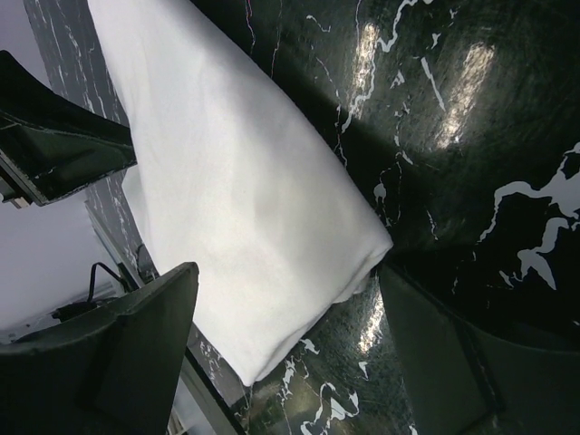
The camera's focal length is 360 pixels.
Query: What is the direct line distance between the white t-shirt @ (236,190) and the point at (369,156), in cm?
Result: That's roughly 6.6 centimetres.
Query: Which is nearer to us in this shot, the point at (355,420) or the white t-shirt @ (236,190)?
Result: The white t-shirt @ (236,190) is closer to the camera.
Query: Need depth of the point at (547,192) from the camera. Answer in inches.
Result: Estimated at 3.7 inches.
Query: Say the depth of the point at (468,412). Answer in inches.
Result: Maybe 3.0 inches.
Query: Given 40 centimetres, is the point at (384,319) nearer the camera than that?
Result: yes
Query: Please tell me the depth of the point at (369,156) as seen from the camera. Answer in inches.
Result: It's roughly 5.4 inches from the lens.
